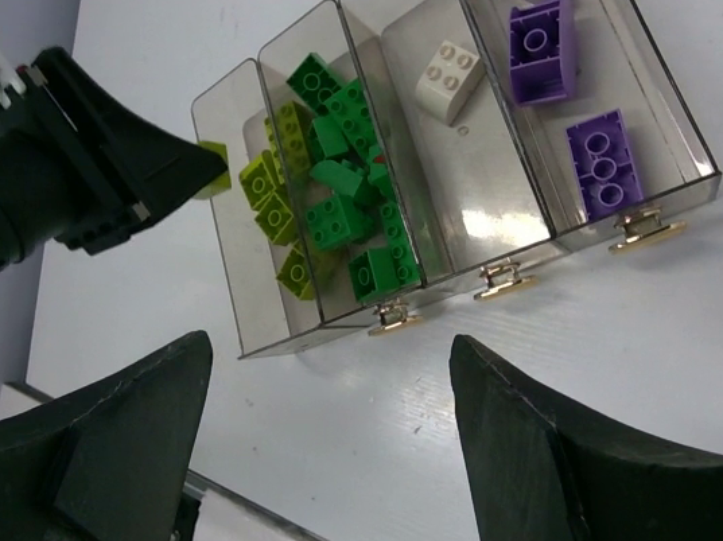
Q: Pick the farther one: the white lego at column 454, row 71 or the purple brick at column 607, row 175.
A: The white lego.
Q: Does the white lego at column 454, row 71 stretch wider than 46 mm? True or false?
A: False.
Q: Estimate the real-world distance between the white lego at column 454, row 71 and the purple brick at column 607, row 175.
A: Roughly 125 mm.
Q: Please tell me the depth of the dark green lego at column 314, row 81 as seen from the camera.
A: Roughly 425 mm.
